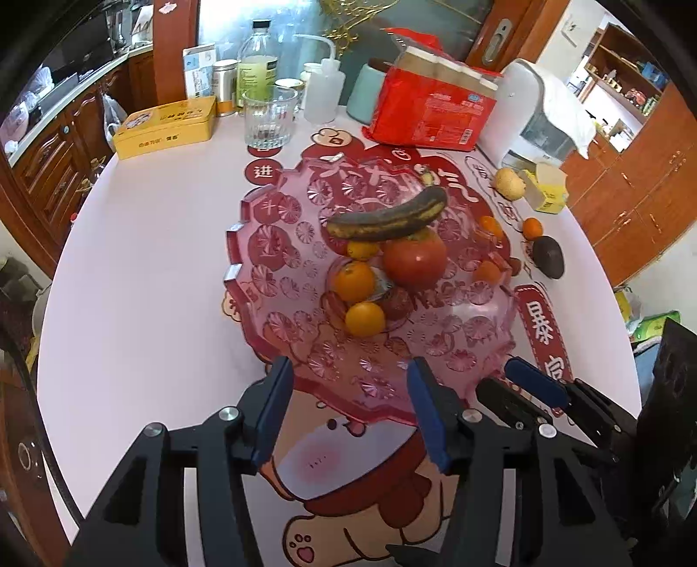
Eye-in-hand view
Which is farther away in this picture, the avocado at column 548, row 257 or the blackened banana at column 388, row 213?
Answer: The avocado.
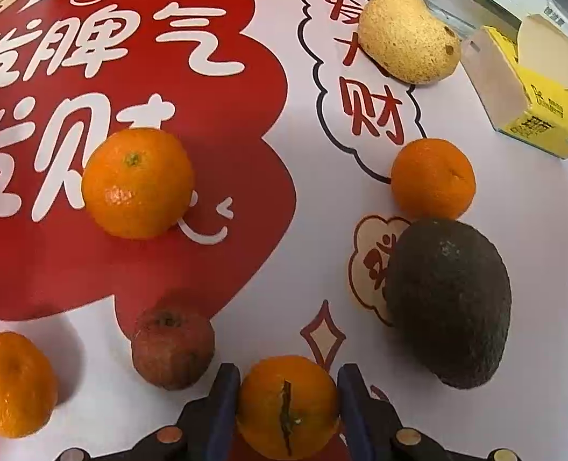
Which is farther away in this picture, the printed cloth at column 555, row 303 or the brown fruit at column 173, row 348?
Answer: The printed cloth.
